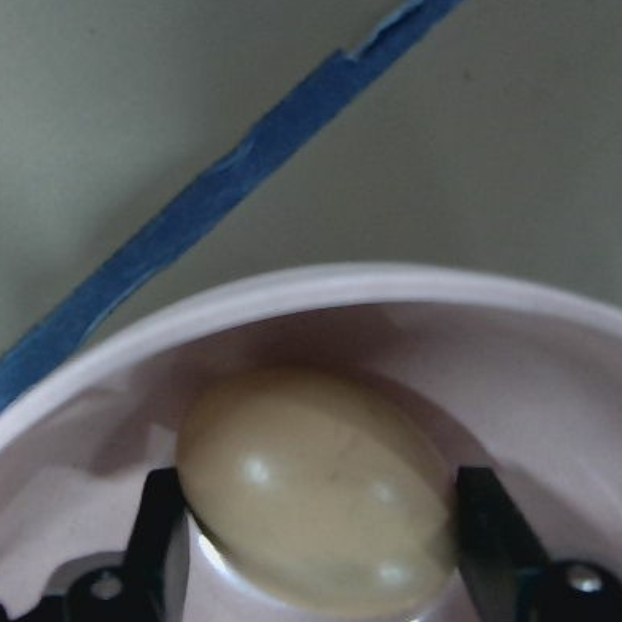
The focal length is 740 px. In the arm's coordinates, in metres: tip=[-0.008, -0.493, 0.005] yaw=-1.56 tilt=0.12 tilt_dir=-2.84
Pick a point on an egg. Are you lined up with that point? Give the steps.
Egg: at (318, 490)
Where the gripper would land: (319, 510)
Gap right in the image ≈ -0.004 m
Gap up in the image ≈ 0.021 m
Image right, in the arm's axes = (cos(yaw), sin(yaw)) = (cos(-1.56), sin(-1.56)) = (0.011, -1.000)
Image up, in the arm's axes = (-sin(yaw), cos(yaw)) = (1.000, 0.011)
Move = gap right * image right + gap up * image up = -0.004 * (0.011, -1.000) + 0.021 * (1.000, 0.011) = (0.021, 0.004) m
New position = tip + move = (-0.008, -0.493) + (0.021, 0.004) = (0.013, -0.489) m
Distance to move = sqrt(0.021^2 + 0.004^2) = 0.021 m
Lined up (within 0.02 m)? 0.021 >= 0.02, so no
